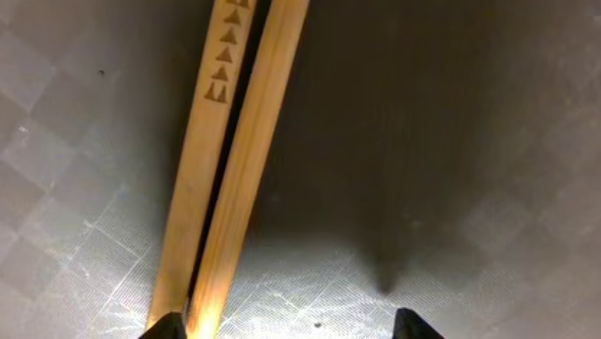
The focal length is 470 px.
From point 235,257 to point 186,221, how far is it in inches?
0.51

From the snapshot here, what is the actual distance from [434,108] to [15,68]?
88 millimetres

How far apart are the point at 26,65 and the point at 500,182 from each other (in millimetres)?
104

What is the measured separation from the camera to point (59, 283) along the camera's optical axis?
10.6 cm

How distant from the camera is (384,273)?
10.7 centimetres

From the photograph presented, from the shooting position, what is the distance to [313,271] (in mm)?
107

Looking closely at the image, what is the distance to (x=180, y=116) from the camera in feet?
0.321

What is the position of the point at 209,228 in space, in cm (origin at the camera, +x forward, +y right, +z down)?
(9.8, -1.9, 1.3)

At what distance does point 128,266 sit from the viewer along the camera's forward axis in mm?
105

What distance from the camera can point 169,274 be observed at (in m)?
0.098

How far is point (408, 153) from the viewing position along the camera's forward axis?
10.1 centimetres

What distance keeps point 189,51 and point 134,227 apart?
41mm

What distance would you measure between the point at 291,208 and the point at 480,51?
0.166ft

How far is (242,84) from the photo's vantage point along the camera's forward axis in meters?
0.093

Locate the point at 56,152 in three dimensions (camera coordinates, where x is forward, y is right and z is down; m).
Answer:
(0.099, -0.053, -0.004)

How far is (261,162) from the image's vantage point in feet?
0.309

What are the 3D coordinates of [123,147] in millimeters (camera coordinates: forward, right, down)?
(99, -38, -5)

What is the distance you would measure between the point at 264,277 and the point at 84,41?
0.064 metres
